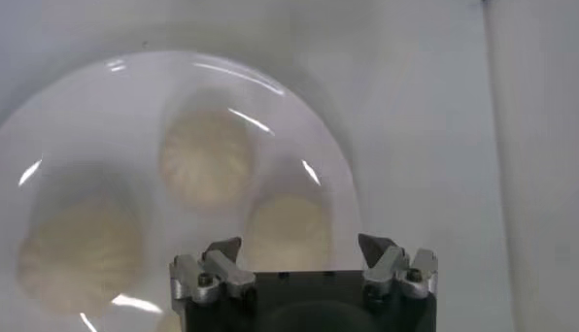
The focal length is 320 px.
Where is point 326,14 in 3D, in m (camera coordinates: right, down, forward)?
(0.041, -0.167, 0.355)

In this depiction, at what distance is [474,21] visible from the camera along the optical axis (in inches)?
15.71

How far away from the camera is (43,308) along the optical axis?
24.8 centimetres

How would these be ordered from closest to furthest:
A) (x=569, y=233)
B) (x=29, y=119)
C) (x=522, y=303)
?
(x=29, y=119) → (x=569, y=233) → (x=522, y=303)

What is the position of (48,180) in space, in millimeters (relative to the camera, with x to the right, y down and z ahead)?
(-197, 12, 260)

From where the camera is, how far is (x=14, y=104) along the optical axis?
27.3 centimetres

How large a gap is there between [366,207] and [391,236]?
0.040 meters

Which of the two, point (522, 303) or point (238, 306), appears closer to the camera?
point (238, 306)

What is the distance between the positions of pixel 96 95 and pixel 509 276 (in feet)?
1.504

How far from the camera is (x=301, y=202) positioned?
0.307 metres

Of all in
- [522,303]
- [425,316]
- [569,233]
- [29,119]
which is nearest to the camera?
[425,316]

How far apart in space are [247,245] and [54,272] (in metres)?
0.155

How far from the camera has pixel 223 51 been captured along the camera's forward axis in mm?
322

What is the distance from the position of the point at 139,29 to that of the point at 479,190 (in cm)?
39.8

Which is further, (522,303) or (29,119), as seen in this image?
(522,303)

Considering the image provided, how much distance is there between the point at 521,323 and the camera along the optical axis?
0.345 meters

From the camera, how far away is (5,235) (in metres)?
0.245

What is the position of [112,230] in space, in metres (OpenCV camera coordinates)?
(-0.150, 0.055, 0.269)

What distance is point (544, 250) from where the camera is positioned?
323mm

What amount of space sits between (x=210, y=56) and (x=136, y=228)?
0.542 ft

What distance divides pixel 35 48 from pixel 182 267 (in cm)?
26.3

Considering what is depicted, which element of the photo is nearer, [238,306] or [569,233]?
[238,306]

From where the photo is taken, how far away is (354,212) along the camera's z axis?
30.4 centimetres
